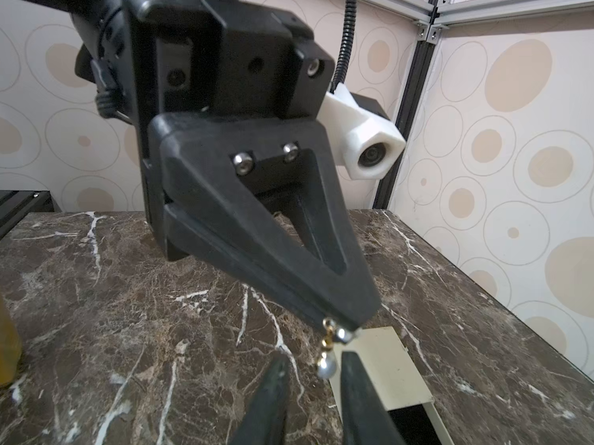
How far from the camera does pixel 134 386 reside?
252mm

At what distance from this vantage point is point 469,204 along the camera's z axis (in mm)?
510

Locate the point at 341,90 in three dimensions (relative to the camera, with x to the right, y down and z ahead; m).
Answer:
(0.027, -0.073, 0.155)

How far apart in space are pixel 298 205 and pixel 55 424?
264 mm

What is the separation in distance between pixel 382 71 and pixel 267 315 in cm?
55.1

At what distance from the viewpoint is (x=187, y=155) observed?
8.2cm

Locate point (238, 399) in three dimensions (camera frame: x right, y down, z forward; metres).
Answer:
(-0.053, 0.152, 0.252)

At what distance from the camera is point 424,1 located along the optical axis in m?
0.527

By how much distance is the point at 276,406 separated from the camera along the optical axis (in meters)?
0.072

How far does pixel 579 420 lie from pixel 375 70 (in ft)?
2.038

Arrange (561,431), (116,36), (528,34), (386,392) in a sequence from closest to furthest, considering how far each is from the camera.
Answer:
(116,36) → (386,392) → (561,431) → (528,34)

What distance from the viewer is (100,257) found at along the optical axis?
15.28 inches

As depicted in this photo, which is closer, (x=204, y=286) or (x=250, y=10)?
(x=250, y=10)

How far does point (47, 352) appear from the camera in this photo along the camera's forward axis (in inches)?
10.62

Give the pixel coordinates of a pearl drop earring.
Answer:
(327, 360)

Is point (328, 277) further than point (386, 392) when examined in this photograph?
No

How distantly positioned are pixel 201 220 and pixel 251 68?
0.052 meters

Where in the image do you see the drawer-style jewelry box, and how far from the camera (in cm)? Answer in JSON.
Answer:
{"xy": [383, 362], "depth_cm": 26.1}

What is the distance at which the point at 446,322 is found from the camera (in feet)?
1.211
